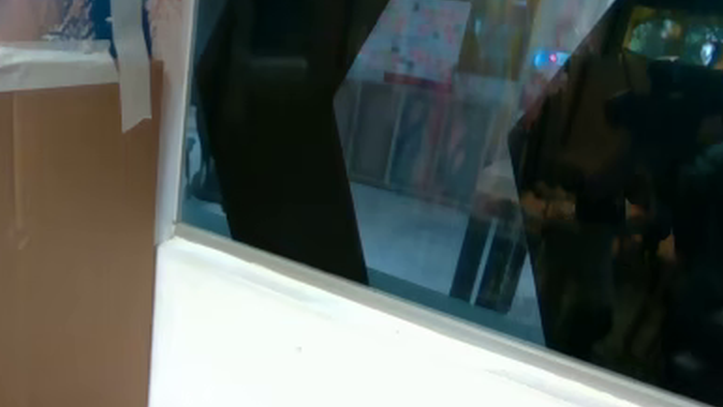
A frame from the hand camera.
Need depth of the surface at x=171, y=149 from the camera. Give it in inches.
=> 31.5 inches
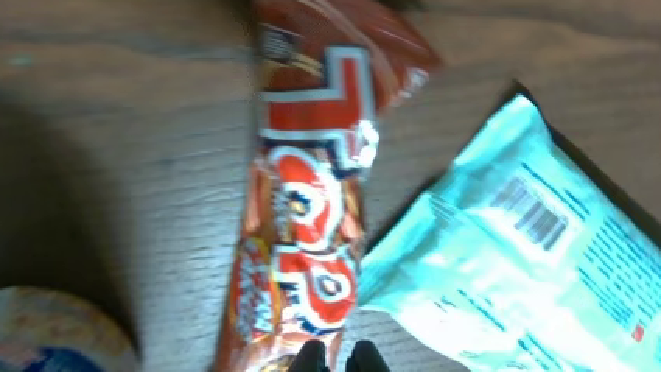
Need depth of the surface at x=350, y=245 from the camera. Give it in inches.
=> 5.6 inches
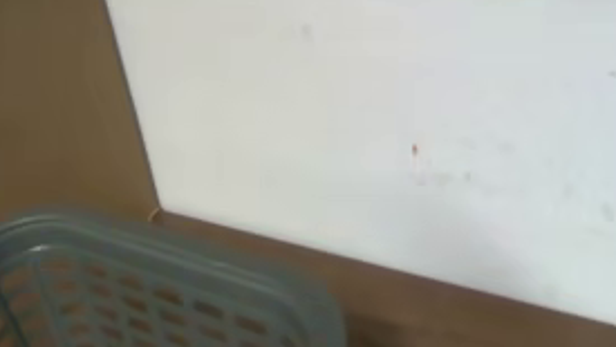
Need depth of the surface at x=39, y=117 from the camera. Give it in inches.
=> 28.9 inches
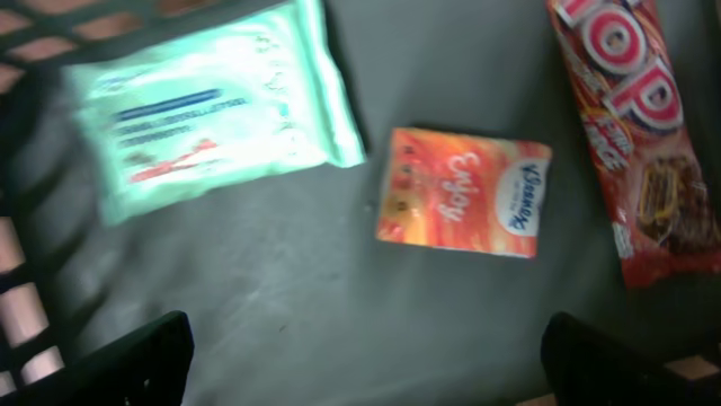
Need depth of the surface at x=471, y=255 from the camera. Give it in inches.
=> 7.7 inches
